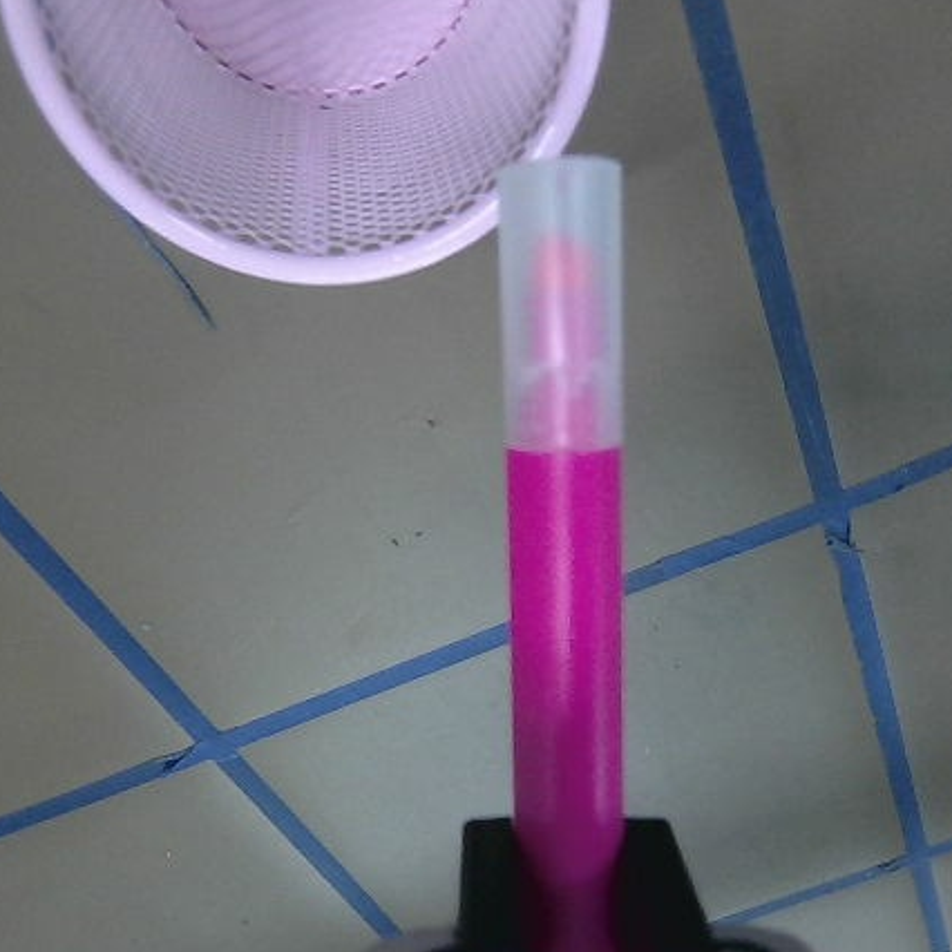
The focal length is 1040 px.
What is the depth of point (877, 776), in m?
0.46
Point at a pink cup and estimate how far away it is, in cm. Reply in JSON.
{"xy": [309, 108], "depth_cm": 23.6}
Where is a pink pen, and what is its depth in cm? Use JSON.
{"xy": [568, 579], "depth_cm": 13.7}
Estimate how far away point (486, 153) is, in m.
0.19
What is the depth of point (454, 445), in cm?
32.4
